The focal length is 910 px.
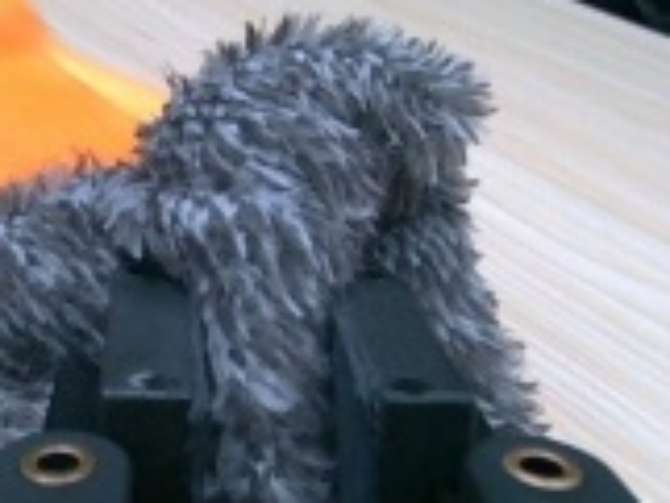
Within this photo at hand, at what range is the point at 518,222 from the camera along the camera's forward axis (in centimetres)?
36.9

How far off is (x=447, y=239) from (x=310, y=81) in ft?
0.077

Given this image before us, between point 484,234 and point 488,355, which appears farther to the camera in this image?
point 484,234

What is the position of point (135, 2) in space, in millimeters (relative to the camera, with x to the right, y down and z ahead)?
(-111, -139, 489)

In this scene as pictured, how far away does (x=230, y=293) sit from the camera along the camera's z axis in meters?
0.085

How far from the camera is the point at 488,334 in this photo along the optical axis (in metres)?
0.104

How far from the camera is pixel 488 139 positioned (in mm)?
420

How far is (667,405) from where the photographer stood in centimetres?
29.8

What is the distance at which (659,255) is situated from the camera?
36.7 cm

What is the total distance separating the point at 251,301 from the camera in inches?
3.35

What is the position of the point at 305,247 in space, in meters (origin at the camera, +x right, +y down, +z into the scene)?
(-0.003, 0.000, 0.088)

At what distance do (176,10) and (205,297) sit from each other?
43.1 centimetres

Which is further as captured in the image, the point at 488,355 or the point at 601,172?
the point at 601,172

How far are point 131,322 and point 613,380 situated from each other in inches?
9.74

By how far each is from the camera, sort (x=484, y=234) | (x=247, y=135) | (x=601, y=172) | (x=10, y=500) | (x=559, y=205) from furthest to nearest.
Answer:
(x=601, y=172) → (x=559, y=205) → (x=484, y=234) → (x=247, y=135) → (x=10, y=500)

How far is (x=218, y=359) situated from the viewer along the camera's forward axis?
84 millimetres

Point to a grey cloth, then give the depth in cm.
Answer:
(255, 218), 8.6 cm
